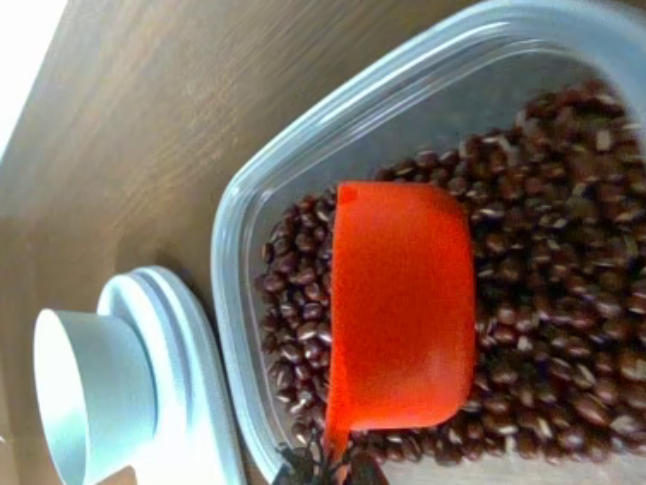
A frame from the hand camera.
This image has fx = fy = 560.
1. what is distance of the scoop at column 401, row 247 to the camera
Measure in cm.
12.1 centimeters.
